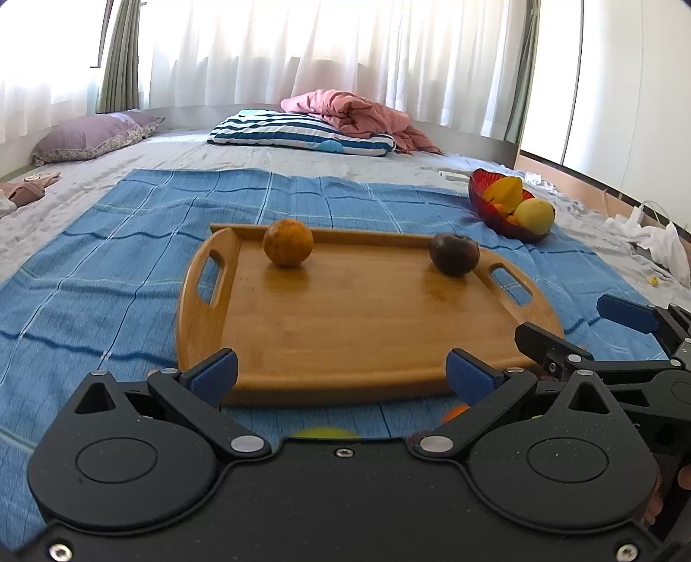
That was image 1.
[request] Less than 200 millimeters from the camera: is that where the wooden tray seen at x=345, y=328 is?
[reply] No.
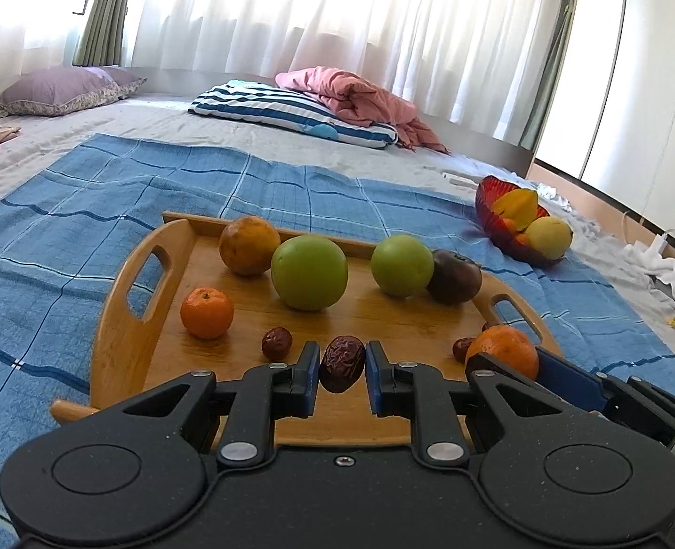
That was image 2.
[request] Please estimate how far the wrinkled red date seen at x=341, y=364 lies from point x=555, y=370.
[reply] About 119 millimeters.
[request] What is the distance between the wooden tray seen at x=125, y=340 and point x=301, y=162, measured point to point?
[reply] About 623 millimeters.
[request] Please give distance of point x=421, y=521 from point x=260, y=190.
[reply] About 485 millimeters.
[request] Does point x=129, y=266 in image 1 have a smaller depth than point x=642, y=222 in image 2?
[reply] Yes.
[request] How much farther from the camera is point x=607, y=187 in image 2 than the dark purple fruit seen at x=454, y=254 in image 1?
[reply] 736 millimeters.
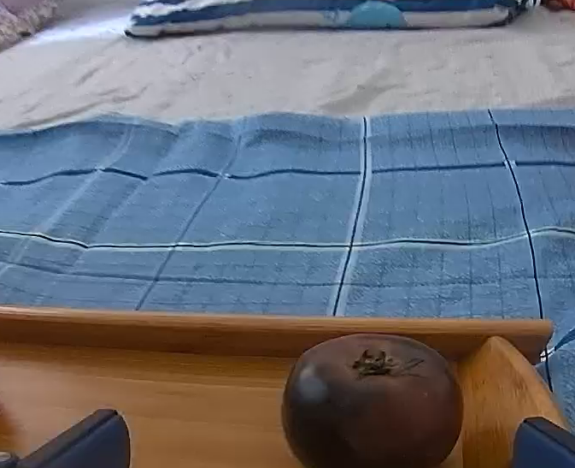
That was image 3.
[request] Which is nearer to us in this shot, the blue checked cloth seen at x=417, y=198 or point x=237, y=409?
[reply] Point x=237, y=409.
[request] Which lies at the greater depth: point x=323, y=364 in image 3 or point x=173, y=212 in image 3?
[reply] Point x=173, y=212 in image 3.
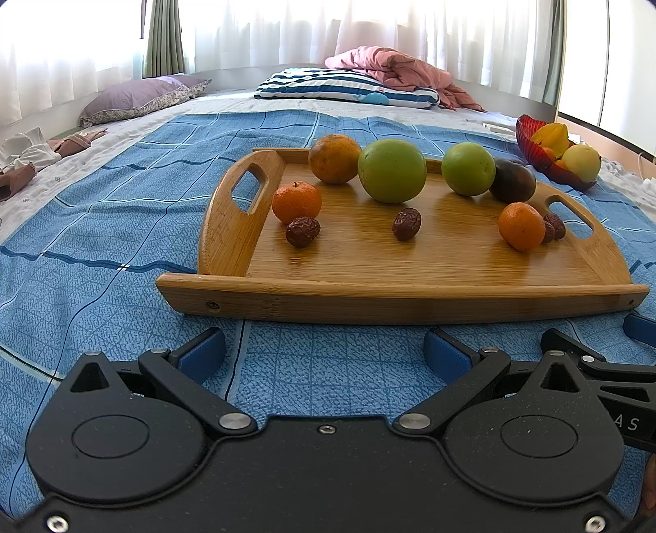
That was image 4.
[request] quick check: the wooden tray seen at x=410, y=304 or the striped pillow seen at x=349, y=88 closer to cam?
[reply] The wooden tray.
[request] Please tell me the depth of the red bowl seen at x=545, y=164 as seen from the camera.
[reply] About 445 millimeters.
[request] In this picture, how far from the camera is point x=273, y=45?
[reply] About 1319 millimeters.
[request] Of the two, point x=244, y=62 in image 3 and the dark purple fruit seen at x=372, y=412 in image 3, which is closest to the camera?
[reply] The dark purple fruit seen at x=372, y=412 in image 3.
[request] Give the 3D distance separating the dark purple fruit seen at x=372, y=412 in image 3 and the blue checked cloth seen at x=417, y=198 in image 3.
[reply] About 243 millimeters.
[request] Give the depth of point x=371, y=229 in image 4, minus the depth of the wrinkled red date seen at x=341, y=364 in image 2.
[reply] 99 millimeters.
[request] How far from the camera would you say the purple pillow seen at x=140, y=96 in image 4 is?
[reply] About 912 millimeters.
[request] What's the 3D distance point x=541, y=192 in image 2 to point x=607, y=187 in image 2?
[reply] About 311 millimeters.
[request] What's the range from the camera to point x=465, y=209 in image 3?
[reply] About 403 millimeters.
